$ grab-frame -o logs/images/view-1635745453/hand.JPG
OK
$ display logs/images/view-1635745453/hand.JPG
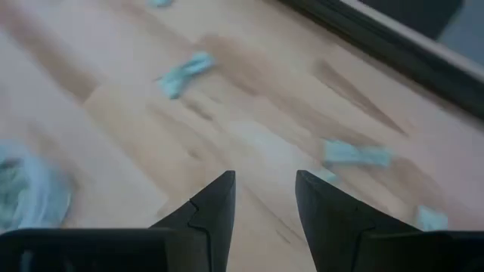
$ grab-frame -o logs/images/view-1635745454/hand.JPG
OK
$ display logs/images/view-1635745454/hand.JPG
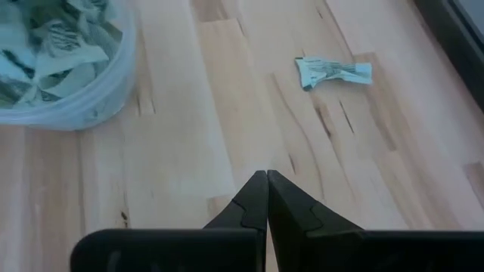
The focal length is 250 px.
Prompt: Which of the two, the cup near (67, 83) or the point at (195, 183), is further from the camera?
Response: That would be the point at (195, 183).

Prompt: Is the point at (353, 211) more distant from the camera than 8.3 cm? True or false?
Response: True

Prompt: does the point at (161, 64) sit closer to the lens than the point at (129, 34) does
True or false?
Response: False

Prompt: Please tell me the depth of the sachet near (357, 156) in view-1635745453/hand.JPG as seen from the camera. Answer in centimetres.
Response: About 20.4 cm from the camera.

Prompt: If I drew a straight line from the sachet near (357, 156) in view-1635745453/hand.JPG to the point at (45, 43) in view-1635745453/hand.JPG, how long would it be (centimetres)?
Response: Around 36.9 cm, point to point.

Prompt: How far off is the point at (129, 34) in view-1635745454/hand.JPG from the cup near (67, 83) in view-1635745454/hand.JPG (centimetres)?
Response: That's roughly 4.4 cm.

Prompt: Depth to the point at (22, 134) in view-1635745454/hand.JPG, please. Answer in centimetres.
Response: The camera is 16.4 cm from the point at (22, 134) in view-1635745454/hand.JPG.

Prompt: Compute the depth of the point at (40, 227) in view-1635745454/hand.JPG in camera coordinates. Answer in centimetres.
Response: Close to 14.7 cm.

